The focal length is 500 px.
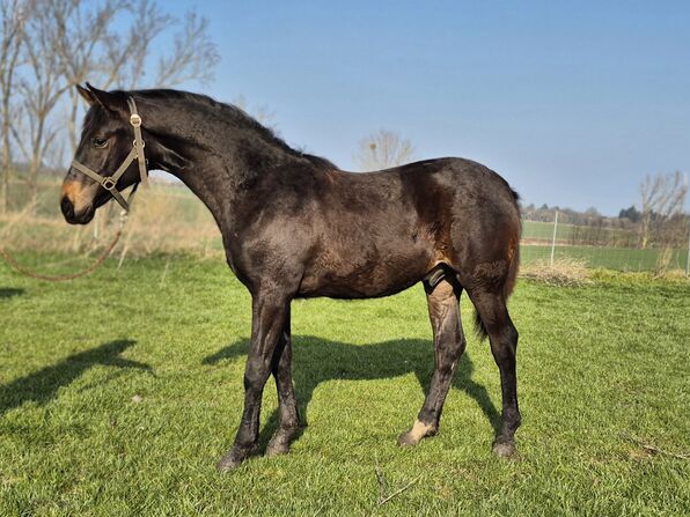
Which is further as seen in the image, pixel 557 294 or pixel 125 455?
pixel 557 294

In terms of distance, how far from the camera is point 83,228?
16750 mm

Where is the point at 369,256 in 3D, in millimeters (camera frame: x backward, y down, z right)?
(-3614, -16, 179)

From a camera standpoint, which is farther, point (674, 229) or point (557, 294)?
point (674, 229)

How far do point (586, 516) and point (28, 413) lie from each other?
4244 mm

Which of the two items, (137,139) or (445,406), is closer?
(137,139)

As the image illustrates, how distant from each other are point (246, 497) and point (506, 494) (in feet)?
5.22

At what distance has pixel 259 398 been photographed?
3607 millimetres

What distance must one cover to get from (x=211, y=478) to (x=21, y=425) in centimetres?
188

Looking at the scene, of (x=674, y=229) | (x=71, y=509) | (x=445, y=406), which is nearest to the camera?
(x=71, y=509)

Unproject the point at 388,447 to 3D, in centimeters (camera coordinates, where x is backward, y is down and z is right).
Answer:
(-387, 145, 33)

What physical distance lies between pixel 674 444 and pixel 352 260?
298 centimetres

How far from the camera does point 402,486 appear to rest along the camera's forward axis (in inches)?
127

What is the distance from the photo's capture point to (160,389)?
5.15m

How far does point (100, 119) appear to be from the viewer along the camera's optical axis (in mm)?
3378

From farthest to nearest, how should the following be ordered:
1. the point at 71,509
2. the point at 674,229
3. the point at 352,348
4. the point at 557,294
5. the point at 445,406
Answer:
the point at 674,229
the point at 557,294
the point at 352,348
the point at 445,406
the point at 71,509

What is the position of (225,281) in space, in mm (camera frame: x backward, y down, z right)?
(-13177, 602, -3110)

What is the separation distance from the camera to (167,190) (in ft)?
57.4

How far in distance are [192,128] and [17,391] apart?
329 cm

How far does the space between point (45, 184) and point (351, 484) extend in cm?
2811

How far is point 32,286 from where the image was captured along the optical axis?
430 inches

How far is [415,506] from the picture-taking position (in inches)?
117

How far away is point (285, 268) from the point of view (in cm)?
342
